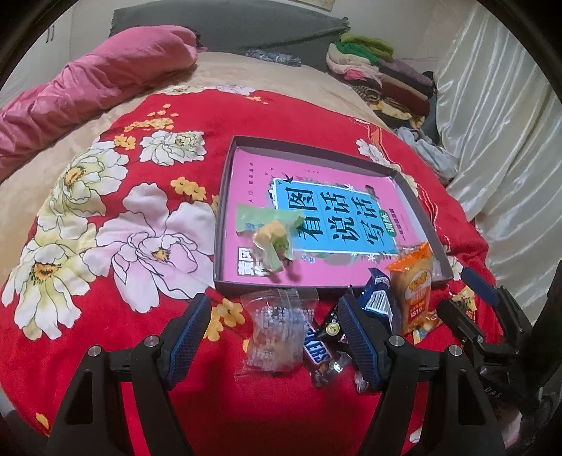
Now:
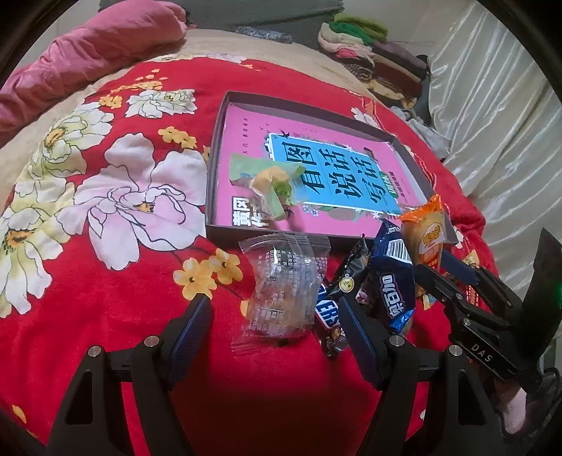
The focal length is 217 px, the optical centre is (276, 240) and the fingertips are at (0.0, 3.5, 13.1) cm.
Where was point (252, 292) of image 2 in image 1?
[251, 336]
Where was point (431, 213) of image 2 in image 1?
[418, 261]
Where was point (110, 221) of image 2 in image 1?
[132, 270]
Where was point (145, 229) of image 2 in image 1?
[164, 279]
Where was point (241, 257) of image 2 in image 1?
[243, 307]
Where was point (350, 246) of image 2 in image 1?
[337, 296]
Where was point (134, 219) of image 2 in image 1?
[153, 269]
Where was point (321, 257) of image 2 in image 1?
[308, 309]
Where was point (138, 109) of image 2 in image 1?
[151, 154]
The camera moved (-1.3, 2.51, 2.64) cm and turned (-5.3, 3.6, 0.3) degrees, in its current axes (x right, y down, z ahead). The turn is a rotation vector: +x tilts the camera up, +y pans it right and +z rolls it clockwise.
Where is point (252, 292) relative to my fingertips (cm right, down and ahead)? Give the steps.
Same point in image 1: (251, 336)
Lens distortion: too large to triangulate
Estimated depth ≈ 11.9 cm
Right of the camera ≈ -1.4 cm
Down from the camera ≈ 3.0 cm
Offset = (right, down, depth) - fingertips = (-1.4, 3.0, 11.9) - (0.0, 3.5, 13.1) = (-1.4, -0.5, -1.2) cm
If I closed now, would that point be between the fingertips? yes
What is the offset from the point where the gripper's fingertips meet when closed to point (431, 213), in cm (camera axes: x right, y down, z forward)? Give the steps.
Same point in image 1: (418, 261)
Lens distortion: too large to triangulate
Estimated depth ≈ 14.8 cm
Right of the camera ≈ 13.0 cm
Down from the camera ≈ -2.3 cm
Offset = (right, down, depth) - fingertips = (13.0, -2.3, 14.8) - (0.0, 3.5, 13.1) = (13.0, -5.8, 1.7) cm
If I closed now, would that point be between the fingertips? no
